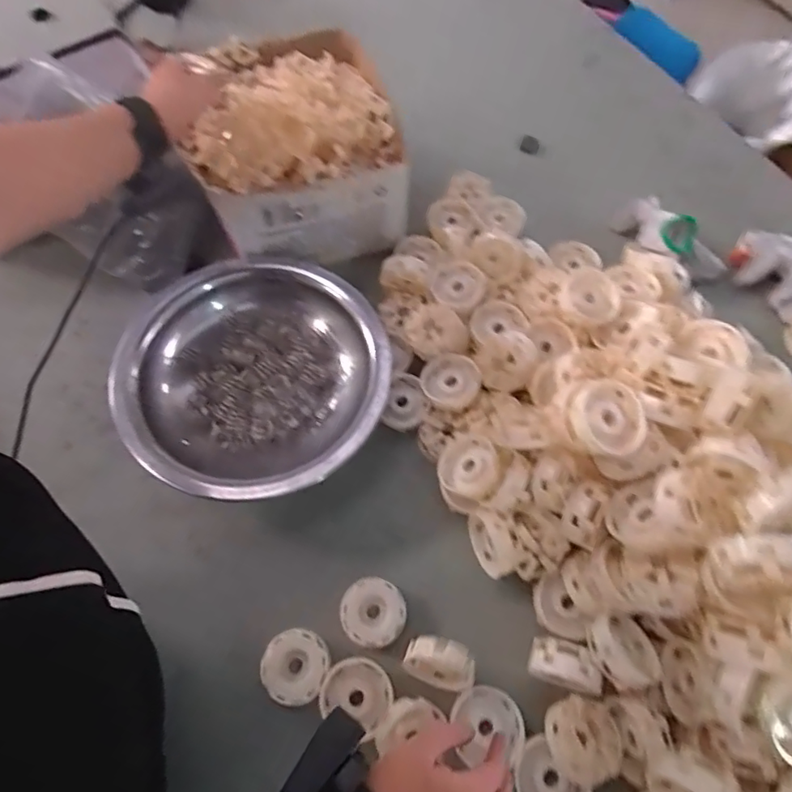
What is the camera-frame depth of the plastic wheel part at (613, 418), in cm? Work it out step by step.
Edge pixels: (568, 418), (646, 418)
True size parallel to the image plane ≈ 7.2 cm
Apparent size = 646 − 568 = 78 px
Focal length ≈ 530 px
Depth = focal length × true size ÷ apparent size = 530 × 7.2 ÷ 78 = 48.9 cm
